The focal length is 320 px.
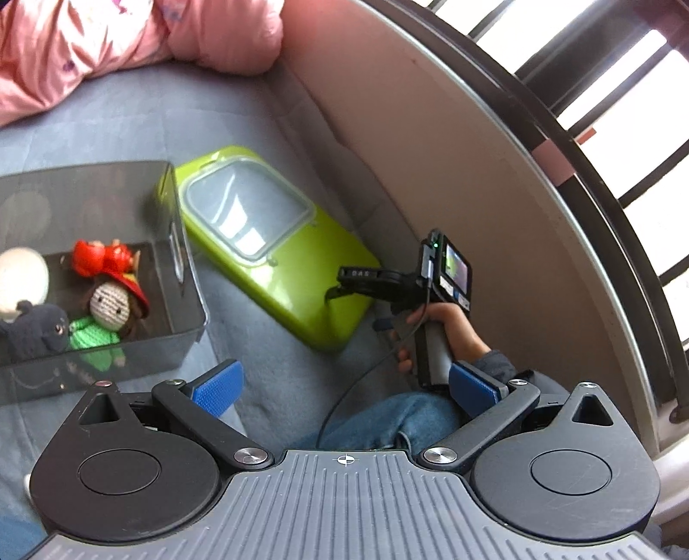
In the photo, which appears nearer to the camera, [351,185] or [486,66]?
[486,66]

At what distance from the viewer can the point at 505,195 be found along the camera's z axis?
0.46 meters

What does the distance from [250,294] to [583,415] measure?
0.43 meters

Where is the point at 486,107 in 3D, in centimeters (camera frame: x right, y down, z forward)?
(22.1, -28.4, 42.0)

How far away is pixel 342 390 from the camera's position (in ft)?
1.48

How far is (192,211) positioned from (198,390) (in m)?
0.43

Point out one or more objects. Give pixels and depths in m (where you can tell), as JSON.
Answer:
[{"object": "pink quilt", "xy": [107, 38]}, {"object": "padded beige wall", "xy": [495, 194], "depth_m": 0.475}, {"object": "dark see-through box", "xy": [172, 357]}, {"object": "crochet doll", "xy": [107, 310], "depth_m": 0.272}, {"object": "dark plush", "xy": [34, 331]}, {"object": "red toy", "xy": [103, 256], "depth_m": 0.303}]

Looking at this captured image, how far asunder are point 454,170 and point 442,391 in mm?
391

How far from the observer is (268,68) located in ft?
2.34

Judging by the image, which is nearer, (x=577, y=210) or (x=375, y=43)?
(x=577, y=210)

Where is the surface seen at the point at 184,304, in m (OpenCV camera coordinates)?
(-0.175, 0.020, 0.313)

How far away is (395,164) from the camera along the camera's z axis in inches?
24.46

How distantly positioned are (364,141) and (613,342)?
0.62 m

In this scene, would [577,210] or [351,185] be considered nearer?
[577,210]

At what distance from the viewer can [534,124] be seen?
1.380 ft

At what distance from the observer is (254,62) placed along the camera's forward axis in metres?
0.67

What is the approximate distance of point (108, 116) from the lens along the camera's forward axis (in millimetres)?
453

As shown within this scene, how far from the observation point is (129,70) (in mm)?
537
